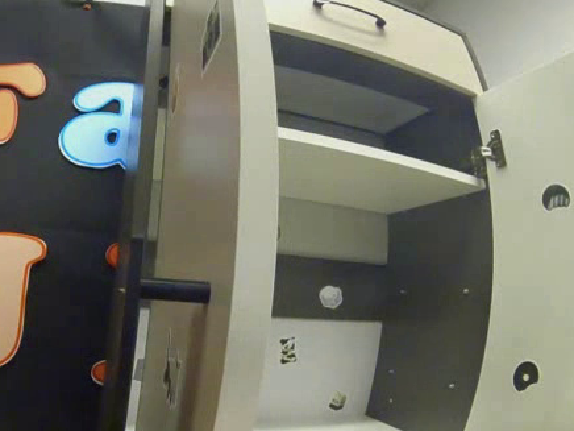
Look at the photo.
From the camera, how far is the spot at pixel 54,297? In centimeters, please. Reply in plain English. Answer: The spot at pixel 54,297 appears at a camera distance of 21.2 cm.
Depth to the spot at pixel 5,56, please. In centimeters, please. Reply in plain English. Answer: The depth of the spot at pixel 5,56 is 20.9 cm.
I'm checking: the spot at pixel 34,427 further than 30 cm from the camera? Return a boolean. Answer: False
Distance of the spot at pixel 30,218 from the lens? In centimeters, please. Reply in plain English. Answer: From the viewpoint of this photo, the spot at pixel 30,218 is 20.8 cm away.
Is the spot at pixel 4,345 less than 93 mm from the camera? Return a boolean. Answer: False
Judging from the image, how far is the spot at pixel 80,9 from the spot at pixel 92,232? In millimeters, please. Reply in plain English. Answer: The Euclidean distance from the spot at pixel 80,9 to the spot at pixel 92,232 measures 181 mm.
